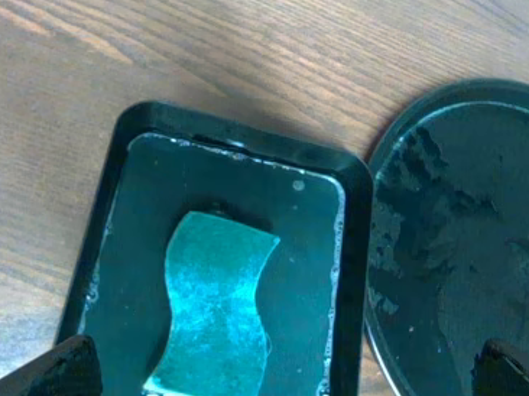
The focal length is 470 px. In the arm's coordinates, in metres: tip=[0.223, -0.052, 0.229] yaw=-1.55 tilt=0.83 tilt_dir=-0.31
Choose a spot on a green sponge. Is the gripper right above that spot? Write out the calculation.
Green sponge: pixel (208, 372)
Spot straight below the gripper: (173, 353)
Gap right in the picture: about 0.022 m
Gap up in the picture: about -0.010 m
Picture right, in the arm's axes = (cos(yaw), sin(yaw)) = (cos(-1.55), sin(-1.55)) = (0.021, -1.000)
Picture up, in the arm's axes = (-sin(yaw), cos(yaw)) = (1.000, 0.021)
Move = gap right * picture right + gap up * picture up = 0.022 * (0.021, -1.000) + (-0.010) * (1.000, 0.021) = (-0.010, -0.022) m
Goal = tip + move = (0.223, -0.052) + (-0.010, -0.022) = (0.213, -0.074) m
Length of the move = sqrt((-0.010)^2 + (-0.022)^2) = 0.024 m
Lined up (within 0.02 m)? 0.024 >= 0.02, so no
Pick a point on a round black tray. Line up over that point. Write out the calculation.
Round black tray: pixel (526, 252)
Spot straight below the gripper: (173, 353)
Gap right in the picture: about 0.308 m
Gap up in the picture: about 0.088 m
Picture right, in the arm's axes = (cos(yaw), sin(yaw)) = (cos(-1.55), sin(-1.55)) = (0.021, -1.000)
Picture up, in the arm's axes = (-sin(yaw), cos(yaw)) = (1.000, 0.021)
Move = gap right * picture right + gap up * picture up = 0.308 * (0.021, -1.000) + 0.088 * (1.000, 0.021) = (0.094, -0.306) m
Goal = tip + move = (0.223, -0.052) + (0.094, -0.306) = (0.317, -0.358) m
Length of the move = sqrt(0.094^2 + (-0.306)^2) = 0.320 m
Lined up before moving (within 0.02 m)? 0.320 >= 0.02, so no
